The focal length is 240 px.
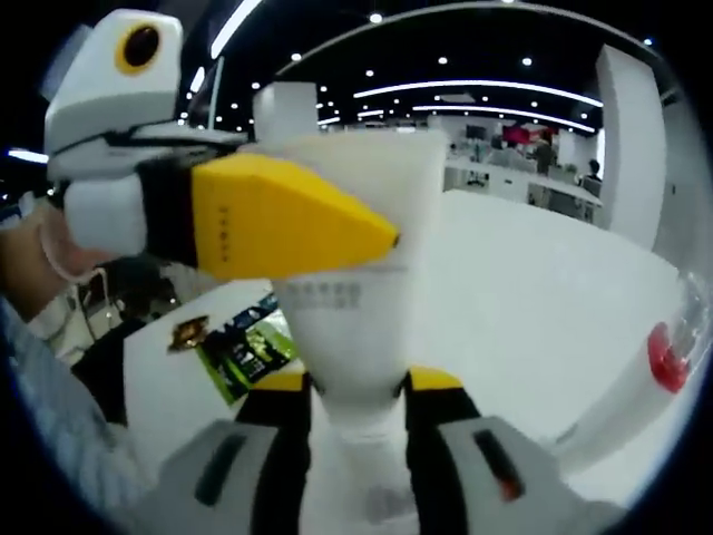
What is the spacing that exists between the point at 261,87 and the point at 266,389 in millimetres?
4884

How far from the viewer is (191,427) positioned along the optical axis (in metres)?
0.133

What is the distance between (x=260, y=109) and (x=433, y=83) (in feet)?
11.174

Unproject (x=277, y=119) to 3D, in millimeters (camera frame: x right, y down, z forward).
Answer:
(-1402, -2570, 3366)

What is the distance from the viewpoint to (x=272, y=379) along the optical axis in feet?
0.304

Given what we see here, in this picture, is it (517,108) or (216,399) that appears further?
(517,108)

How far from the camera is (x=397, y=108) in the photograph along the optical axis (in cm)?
486.7

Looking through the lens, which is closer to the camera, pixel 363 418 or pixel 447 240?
pixel 363 418

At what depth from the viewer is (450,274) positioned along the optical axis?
1.118ft

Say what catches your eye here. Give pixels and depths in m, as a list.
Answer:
- white squeeze tube (354, 290): 0.063 m

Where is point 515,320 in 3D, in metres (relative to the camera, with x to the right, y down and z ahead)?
(0.195, 0.068, 0.235)

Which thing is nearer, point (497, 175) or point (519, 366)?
point (519, 366)

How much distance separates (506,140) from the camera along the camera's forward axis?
3.218 m

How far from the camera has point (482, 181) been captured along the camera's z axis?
4266 millimetres

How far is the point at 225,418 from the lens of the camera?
151 mm

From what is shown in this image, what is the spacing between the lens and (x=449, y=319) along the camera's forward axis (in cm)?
25.6

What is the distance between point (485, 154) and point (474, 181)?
697mm

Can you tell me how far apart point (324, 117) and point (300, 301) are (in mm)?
5777
